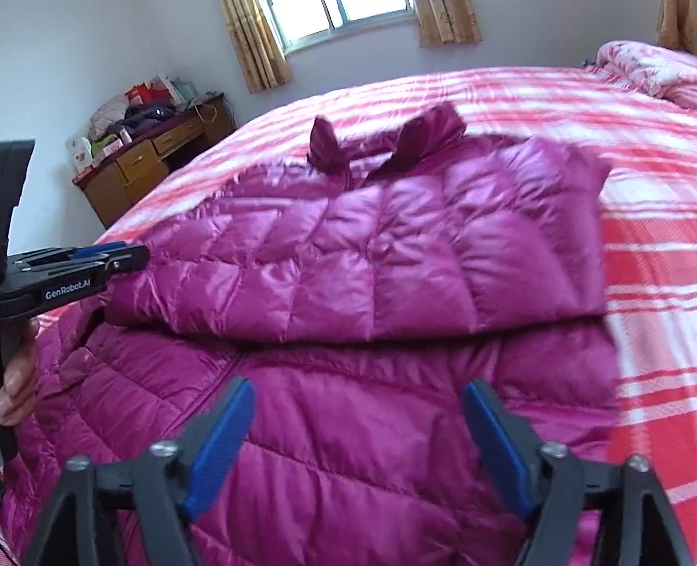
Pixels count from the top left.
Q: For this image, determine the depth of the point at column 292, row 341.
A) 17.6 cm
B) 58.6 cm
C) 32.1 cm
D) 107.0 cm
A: A)
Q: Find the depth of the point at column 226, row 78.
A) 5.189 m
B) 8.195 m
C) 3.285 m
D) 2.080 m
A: D)
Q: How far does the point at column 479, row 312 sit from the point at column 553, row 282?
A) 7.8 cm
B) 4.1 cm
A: B)
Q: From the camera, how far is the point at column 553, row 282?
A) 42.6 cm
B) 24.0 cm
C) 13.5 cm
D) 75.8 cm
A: C)
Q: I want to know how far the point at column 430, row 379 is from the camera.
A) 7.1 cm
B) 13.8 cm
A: B)
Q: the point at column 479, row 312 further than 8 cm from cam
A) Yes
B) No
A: A)
